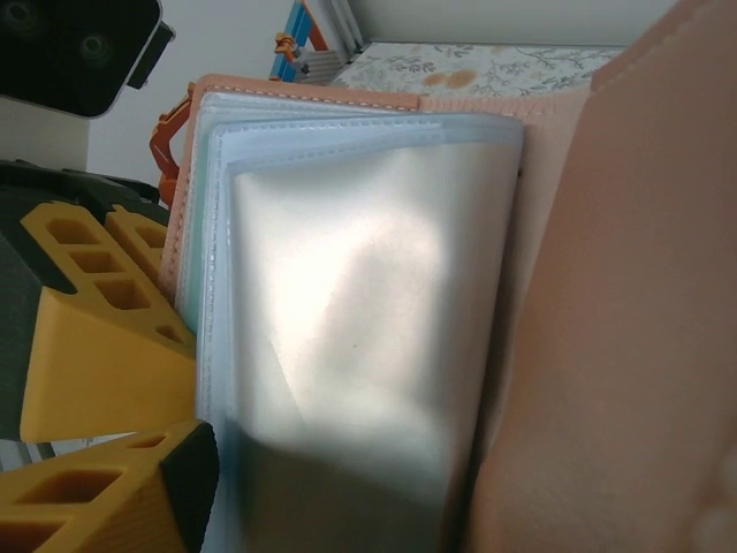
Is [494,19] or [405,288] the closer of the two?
[405,288]

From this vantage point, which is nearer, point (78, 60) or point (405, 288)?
point (405, 288)

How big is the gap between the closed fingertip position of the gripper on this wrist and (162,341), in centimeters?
5.1

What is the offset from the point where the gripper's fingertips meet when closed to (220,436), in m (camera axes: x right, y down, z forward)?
(-0.033, 0.000, 0.003)

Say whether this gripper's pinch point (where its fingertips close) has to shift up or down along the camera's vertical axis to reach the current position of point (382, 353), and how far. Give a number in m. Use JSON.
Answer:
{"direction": "up", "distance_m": 0.020}

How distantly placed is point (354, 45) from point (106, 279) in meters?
0.822

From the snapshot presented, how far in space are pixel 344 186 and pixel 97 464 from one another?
61 mm

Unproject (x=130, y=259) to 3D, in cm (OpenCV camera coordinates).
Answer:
(-6.2, -0.4, 11.7)

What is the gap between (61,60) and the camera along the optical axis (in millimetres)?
119

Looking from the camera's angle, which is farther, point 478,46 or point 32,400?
point 478,46

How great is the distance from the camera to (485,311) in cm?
8.0

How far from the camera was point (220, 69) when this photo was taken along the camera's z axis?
0.679 m

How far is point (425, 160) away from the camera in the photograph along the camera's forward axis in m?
0.078

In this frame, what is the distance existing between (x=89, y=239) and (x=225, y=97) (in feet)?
0.181

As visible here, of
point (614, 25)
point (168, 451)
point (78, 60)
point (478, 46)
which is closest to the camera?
point (168, 451)

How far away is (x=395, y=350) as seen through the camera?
81mm

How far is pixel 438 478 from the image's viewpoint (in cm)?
8.2

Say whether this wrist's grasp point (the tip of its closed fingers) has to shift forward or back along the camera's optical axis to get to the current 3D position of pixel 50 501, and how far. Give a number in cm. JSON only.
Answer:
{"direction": "back", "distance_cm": 2.6}

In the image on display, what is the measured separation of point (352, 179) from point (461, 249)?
0.023 meters

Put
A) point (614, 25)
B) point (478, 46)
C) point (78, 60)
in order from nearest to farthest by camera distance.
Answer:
point (78, 60) < point (614, 25) < point (478, 46)

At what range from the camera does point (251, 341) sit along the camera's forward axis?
0.090m

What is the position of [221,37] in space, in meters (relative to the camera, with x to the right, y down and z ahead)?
(-0.218, -0.351, 0.664)

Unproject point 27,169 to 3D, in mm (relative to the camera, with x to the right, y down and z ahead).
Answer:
(-94, -29, 123)

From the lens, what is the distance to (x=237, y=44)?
2.247 feet

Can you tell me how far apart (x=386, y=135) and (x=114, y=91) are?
0.330 feet

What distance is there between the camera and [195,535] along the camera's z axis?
3.31 inches

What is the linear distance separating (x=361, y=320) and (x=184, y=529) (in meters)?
0.048
